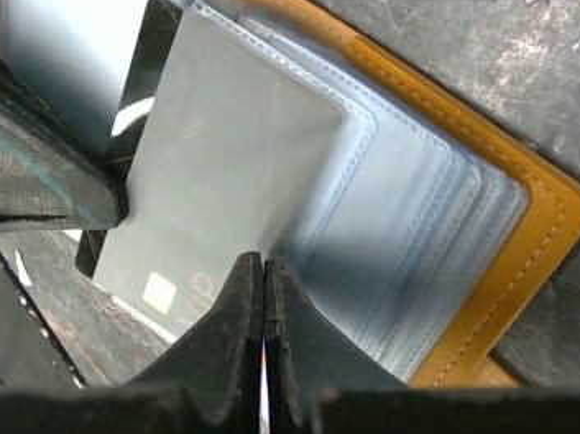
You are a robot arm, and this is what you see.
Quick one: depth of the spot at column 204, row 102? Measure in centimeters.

14.7 centimeters.

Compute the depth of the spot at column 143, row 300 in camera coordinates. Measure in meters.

0.183 meters.

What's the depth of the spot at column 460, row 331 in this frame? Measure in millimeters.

130 millimeters.

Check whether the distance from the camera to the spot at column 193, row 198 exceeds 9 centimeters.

Yes.

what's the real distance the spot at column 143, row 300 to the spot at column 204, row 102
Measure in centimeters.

6.5 centimeters.

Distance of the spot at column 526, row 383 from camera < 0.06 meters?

No.

